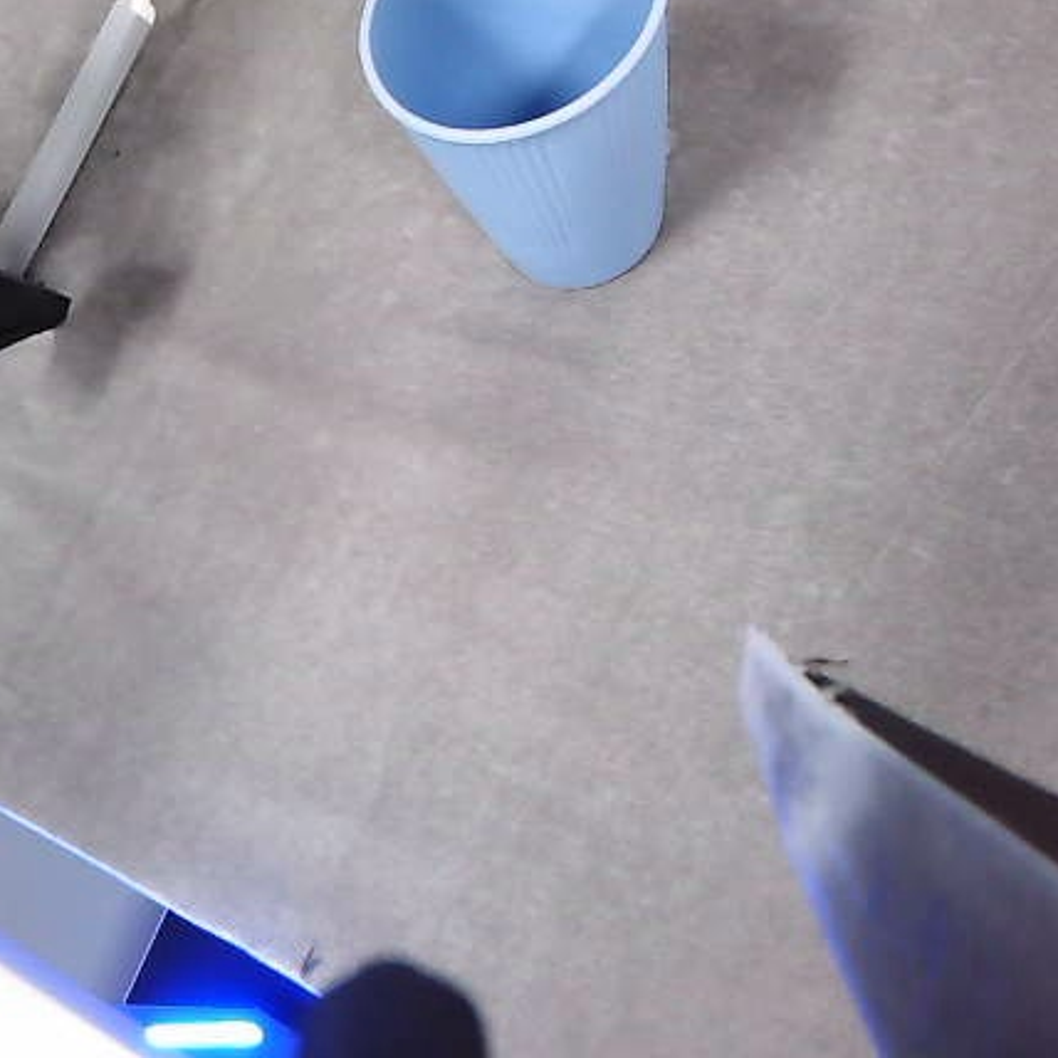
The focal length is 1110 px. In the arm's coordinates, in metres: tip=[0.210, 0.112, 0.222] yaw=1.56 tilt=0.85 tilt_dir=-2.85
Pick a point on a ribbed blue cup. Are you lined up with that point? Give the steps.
Ribbed blue cup: at (515, 18)
Where the gripper would land if lowered vertically: (606, 849)
Offset right in the picture ≈ 0.000 m
Offset up in the picture ≈ 0.237 m
Picture right, in the arm's axes = (cos(yaw), sin(yaw)) = (cos(1.56), sin(1.56)) = (0.011, 1.000)
Picture up, in the arm's axes = (-sin(yaw), cos(yaw)) = (-1.000, 0.011)
Move = offset right × picture right + offset up × picture up = 0.000 × (0.011, 1.000) + 0.237 × (-1.000, 0.011) = (-0.237, 0.003) m
New position = tip + move = (0.210, 0.112) + (-0.237, 0.003) = (-0.027, 0.115) m
Length of the move = √((-0.237)² + 0.003²) = 0.237 m
Lined up (within 0.02 m)? 0.237 ≥ 0.02, so no
